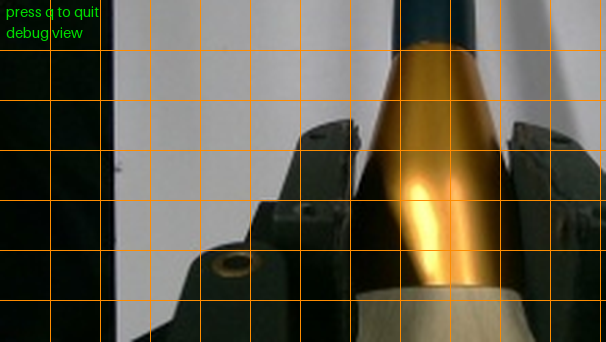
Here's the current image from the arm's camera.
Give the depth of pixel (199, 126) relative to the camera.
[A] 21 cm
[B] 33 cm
A

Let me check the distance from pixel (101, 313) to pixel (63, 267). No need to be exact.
3 cm

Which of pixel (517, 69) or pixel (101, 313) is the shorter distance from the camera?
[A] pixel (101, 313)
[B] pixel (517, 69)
B

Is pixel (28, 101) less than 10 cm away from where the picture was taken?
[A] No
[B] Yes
A

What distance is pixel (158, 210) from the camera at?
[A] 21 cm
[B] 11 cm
A

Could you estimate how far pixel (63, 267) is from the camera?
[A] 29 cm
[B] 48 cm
A

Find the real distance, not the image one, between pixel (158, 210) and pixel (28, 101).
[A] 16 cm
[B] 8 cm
A

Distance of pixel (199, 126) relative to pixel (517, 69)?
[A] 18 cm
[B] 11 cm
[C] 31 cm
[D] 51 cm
B

